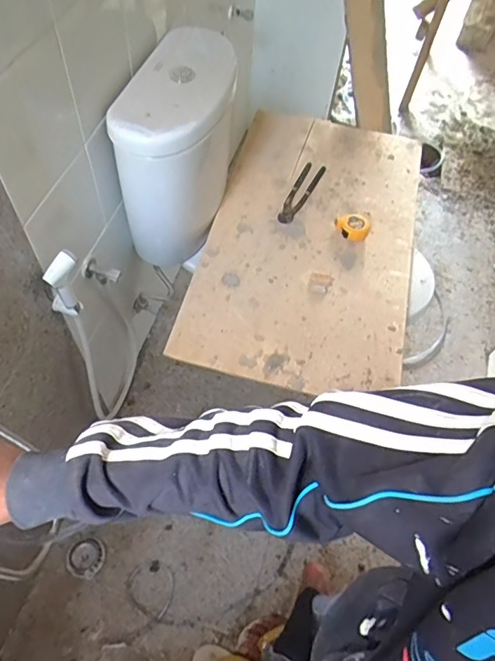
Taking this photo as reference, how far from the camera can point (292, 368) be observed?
984 mm

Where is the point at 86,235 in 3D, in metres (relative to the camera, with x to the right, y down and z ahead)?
(-0.350, -0.206, 1.079)

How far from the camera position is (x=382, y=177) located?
1.29m

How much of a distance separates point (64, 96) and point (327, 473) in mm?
791

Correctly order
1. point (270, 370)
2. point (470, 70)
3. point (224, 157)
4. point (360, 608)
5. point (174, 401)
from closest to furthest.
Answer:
point (360, 608) → point (270, 370) → point (224, 157) → point (174, 401) → point (470, 70)

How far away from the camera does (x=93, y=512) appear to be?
1.252 feet

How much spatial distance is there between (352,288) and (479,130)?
149.2cm

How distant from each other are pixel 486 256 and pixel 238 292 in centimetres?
117.3

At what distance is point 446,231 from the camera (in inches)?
71.58

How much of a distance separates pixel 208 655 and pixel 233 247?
93.2 cm

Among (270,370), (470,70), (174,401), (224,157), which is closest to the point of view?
(270,370)

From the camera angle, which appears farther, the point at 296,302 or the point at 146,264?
the point at 146,264

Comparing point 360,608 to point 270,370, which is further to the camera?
point 270,370

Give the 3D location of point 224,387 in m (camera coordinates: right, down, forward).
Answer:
(-0.068, 0.165, 1.433)

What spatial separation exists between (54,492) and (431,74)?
7.744ft

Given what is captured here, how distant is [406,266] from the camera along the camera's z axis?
1160mm

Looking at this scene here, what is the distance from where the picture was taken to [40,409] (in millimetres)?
968

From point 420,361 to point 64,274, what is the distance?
1.12 m

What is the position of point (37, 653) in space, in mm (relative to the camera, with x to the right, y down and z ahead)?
(-477, 733, 1128)

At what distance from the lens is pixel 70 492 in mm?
368

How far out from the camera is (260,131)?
132.4cm

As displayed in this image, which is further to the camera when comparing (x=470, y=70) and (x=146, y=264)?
(x=470, y=70)

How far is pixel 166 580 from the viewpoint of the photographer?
1.21 m
